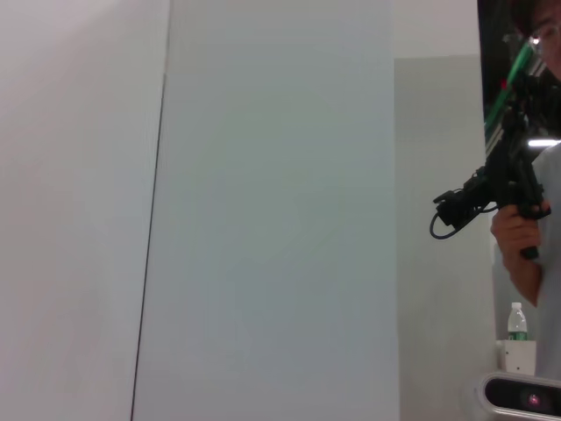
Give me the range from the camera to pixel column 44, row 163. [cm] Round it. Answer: approx. 56 centimetres
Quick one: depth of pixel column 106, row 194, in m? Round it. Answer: approx. 0.68 metres
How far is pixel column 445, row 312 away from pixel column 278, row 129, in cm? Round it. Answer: approx. 104 centimetres
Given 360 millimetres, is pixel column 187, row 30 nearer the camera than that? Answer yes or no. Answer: no
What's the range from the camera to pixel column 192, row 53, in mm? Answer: approx. 835 millimetres
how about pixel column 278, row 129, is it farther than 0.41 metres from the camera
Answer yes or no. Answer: yes
